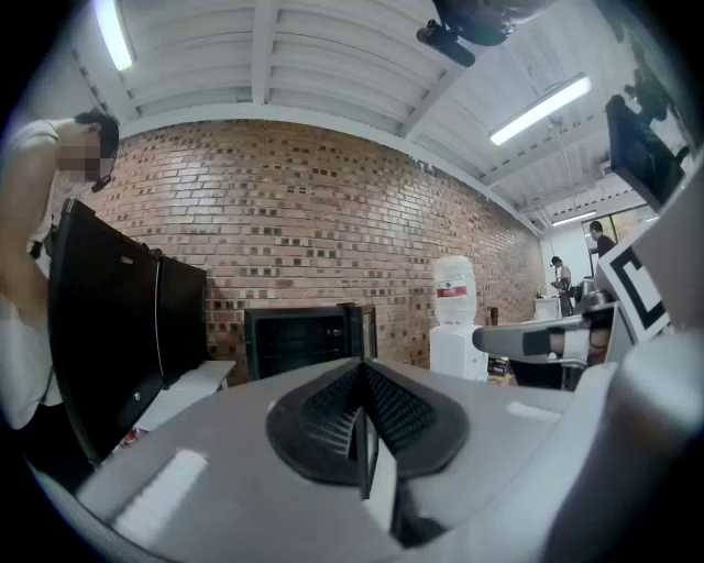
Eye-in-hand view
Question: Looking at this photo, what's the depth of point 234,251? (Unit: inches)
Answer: 30.2

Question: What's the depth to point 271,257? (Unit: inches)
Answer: 32.9

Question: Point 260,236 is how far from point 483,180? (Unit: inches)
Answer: 123.8

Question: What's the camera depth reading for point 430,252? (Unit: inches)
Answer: 49.7

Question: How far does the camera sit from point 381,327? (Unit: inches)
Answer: 40.5

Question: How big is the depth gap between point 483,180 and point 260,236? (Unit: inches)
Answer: 47.3

